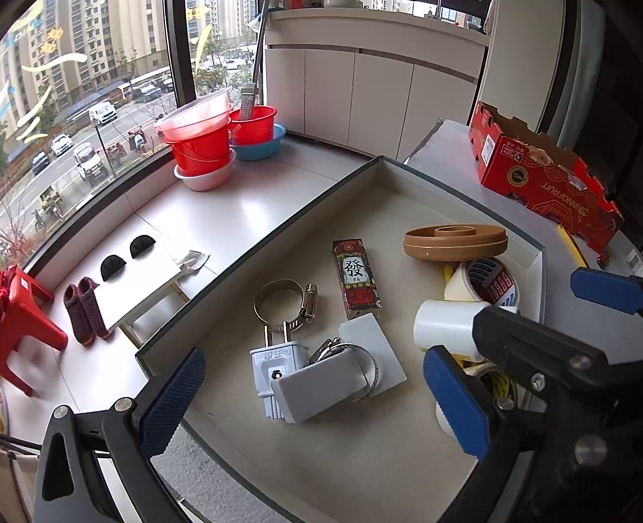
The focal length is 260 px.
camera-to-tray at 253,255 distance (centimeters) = 16.8
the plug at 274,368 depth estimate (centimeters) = 13.1
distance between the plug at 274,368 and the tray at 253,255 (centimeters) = 7.5
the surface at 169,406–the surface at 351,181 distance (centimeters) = 22.7
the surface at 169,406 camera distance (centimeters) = 6.9
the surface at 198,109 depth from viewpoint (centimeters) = 86.8
